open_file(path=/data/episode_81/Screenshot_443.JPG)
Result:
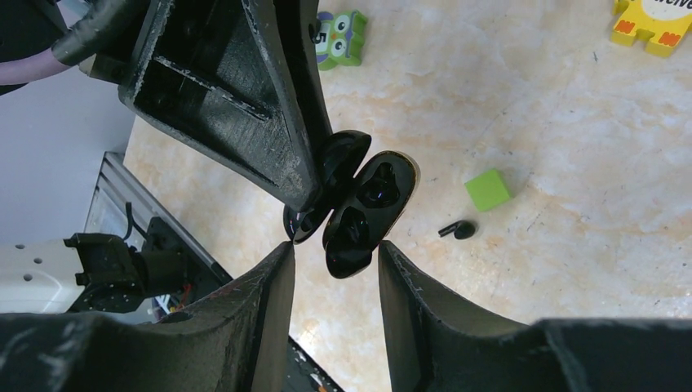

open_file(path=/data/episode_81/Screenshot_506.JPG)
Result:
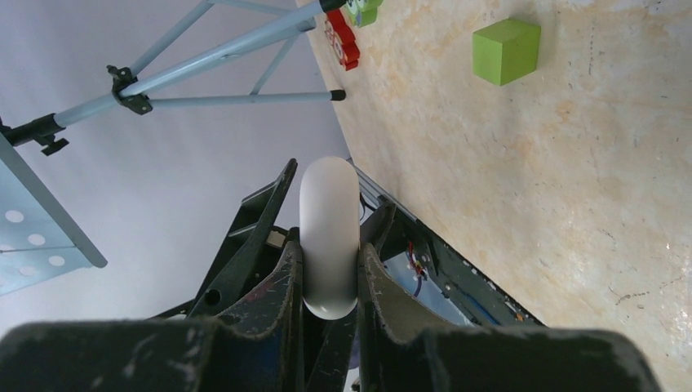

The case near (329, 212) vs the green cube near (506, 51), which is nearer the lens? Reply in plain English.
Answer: Looks like the case.
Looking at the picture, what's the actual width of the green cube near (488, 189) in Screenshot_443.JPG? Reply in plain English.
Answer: 2.6 cm wide.
